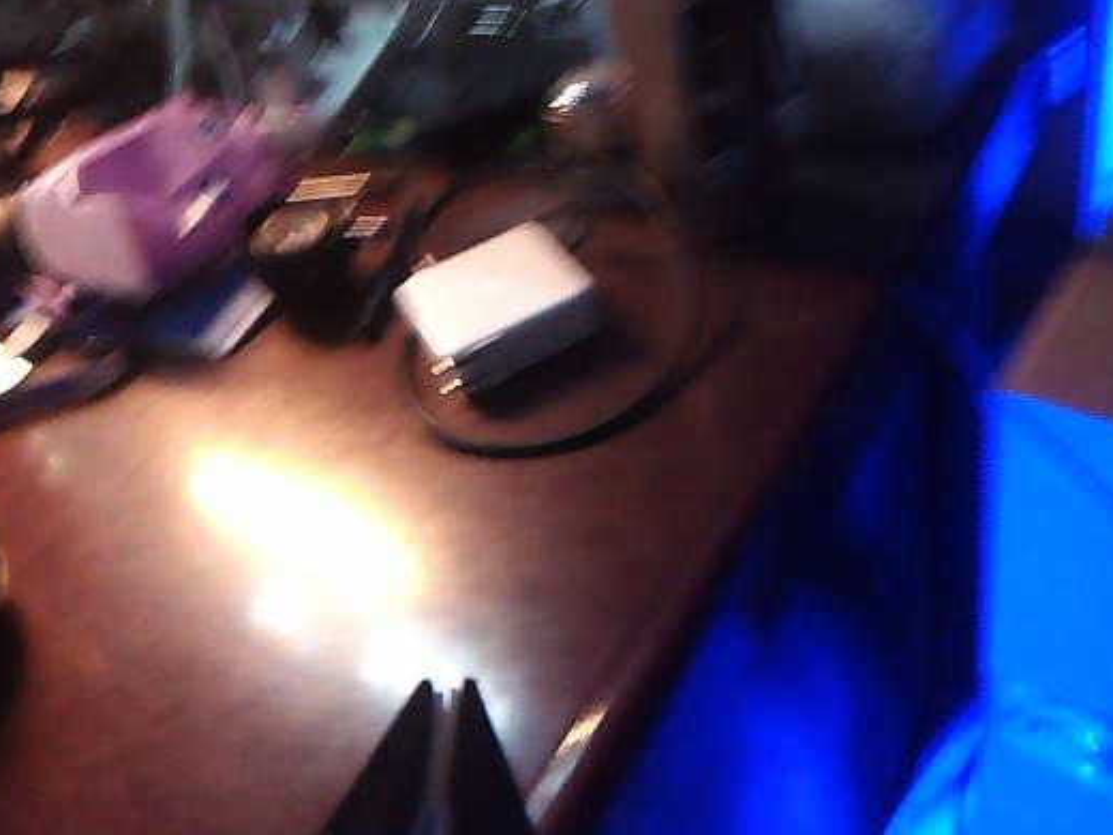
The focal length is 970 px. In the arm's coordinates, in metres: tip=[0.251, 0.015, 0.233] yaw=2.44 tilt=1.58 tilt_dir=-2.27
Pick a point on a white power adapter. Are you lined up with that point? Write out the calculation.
White power adapter: at (491, 307)
Going straight down, the gripper lands: below the picture
Gap right in the picture ≈ -0.056 m
Gap up in the picture ≈ 0.335 m
Picture right, in the arm's axes = (cos(yaw), sin(yaw)) = (cos(2.44), sin(2.44)) = (-0.764, 0.645)
Picture up, in the arm's axes = (-sin(yaw), cos(yaw)) = (-0.645, -0.764)
Move = gap right * picture right + gap up * picture up = -0.056 * (-0.764, 0.645) + 0.335 * (-0.645, -0.764) = (-0.173, -0.292) m
New position = tip + move = (0.251, 0.015) + (-0.173, -0.292) = (0.078, -0.277) m
Distance to move = sqrt((-0.173)^2 + (-0.292)^2) = 0.339 m
Lined up (within 0.02 m)? 0.339 >= 0.02, so no
